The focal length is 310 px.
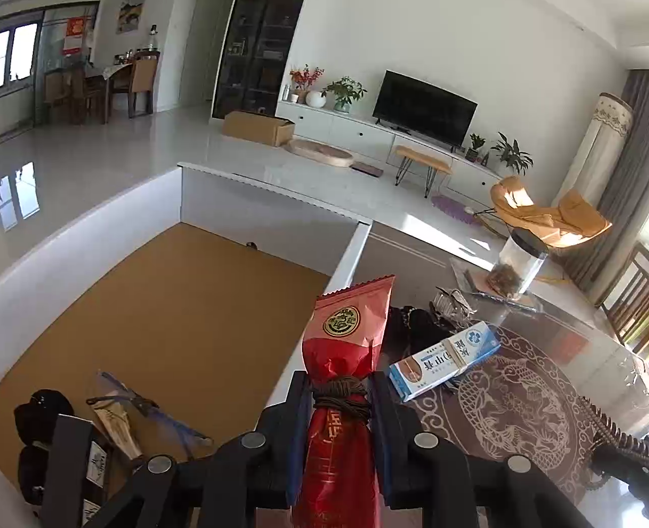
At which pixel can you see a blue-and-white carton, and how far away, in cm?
(444,358), 32.1 cm

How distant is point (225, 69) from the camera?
2845 millimetres

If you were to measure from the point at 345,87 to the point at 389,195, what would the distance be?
125.5 centimetres

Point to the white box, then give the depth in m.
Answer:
(91, 234), 0.298 m

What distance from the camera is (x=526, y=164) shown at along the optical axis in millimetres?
2338

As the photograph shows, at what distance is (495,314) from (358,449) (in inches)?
19.51

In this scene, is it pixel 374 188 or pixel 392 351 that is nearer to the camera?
pixel 392 351

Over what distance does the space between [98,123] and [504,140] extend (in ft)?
15.375

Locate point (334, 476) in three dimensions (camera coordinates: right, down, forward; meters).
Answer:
(0.003, 0.070, 0.087)

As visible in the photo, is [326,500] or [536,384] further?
[536,384]

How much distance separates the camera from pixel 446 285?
1.716 feet

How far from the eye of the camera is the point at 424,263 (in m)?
0.569

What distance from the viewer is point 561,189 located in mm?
2173

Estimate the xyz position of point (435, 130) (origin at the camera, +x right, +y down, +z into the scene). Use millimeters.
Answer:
(1006, -1266, 2577)

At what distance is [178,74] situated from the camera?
342.0 cm

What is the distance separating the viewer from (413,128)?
2.645 metres

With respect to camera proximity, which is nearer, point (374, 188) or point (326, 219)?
point (326, 219)

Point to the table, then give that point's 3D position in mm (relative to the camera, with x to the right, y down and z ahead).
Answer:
(570, 356), at (483, 164, 448)

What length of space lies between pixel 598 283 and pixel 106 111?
18.559 feet

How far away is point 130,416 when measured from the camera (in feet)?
0.732

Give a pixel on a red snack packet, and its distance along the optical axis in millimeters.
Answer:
(343,406), 103 millimeters
